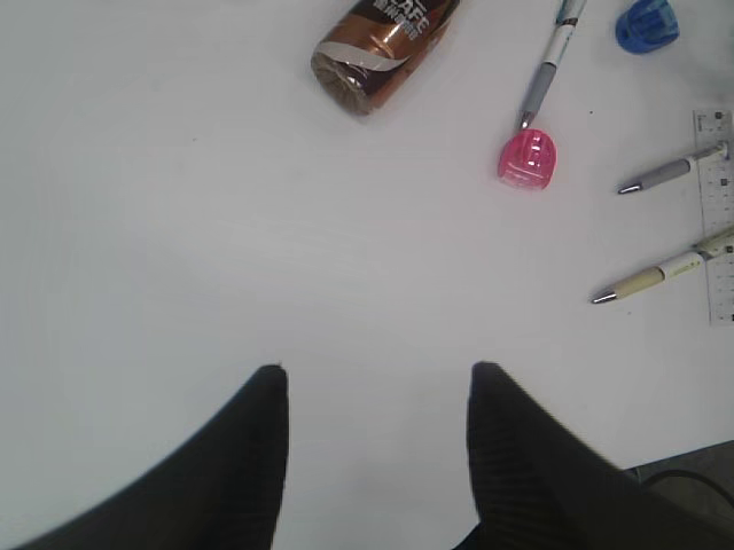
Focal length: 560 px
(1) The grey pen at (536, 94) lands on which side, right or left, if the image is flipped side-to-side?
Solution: left
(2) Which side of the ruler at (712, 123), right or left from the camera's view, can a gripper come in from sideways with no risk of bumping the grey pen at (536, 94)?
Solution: right
